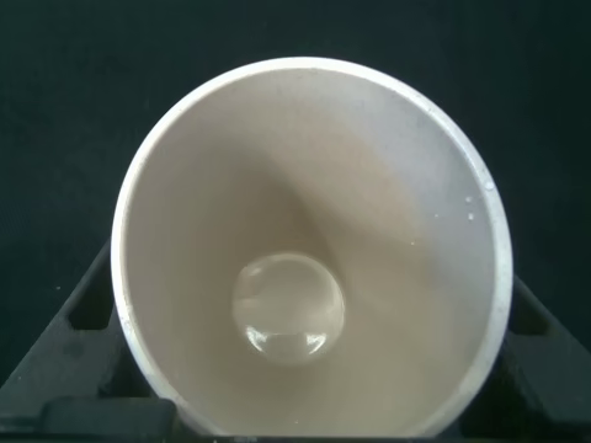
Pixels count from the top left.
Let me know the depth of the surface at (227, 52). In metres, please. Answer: 0.228m
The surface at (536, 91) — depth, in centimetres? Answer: 23.2cm
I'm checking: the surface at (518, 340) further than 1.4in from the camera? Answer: Yes
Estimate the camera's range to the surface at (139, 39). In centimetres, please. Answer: 22.7cm
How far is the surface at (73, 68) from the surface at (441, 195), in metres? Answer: 0.222m
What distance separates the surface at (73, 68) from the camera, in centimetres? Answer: 22.0cm
